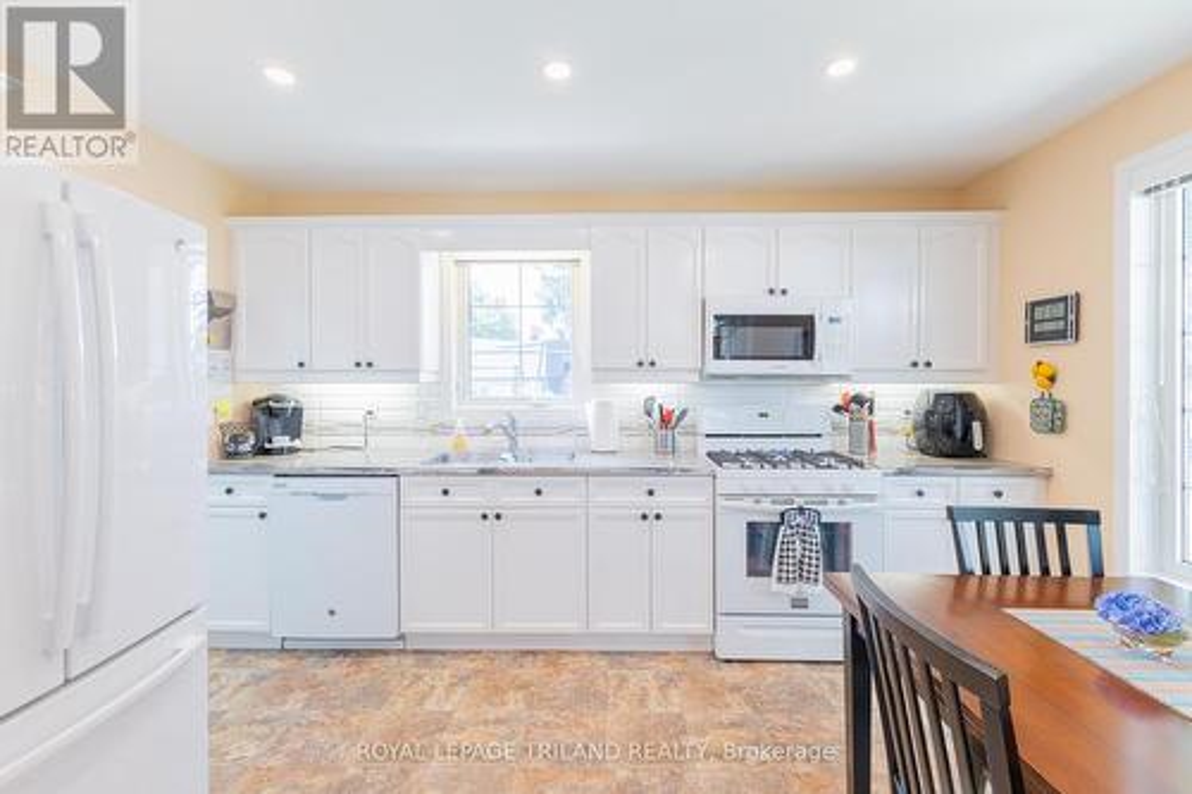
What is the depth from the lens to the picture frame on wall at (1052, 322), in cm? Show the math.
Opposite edges: (1024, 318), (1079, 318)
True size across the line of sight ≈ 25.9 cm
Apparent size = 1079 - 1024 = 55 px
Focal length ≈ 620 px
Depth = focal length × true size / apparent size = 620 × 25.9 / 55 = 292.0 cm
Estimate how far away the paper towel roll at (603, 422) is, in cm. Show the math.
Opposite edges: (601, 399), (605, 452)
True size across the line of sight ≈ 30.7 cm
Apparent size = √((605 - 601)² + (452 - 399)²) = 53 px
Depth = focal length × true size / apparent size = 620 × 30.7 / 53 = 359.1 cm
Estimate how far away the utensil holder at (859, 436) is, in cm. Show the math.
Opposite edges: (859, 419), (859, 457)
True size across the line of sight ≈ 20.7 cm
Apparent size = 457 - 419 = 38 px
Depth = focal length × true size / apparent size = 620 × 20.7 / 38 = 337.7 cm
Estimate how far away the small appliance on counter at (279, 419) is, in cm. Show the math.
Opposite edges: (276, 392), (276, 454)
True size across the line of sight ≈ 34.7 cm
Apparent size = 454 - 392 = 62 px
Depth = focal length × true size / apparent size = 620 × 34.7 / 62 = 347.0 cm
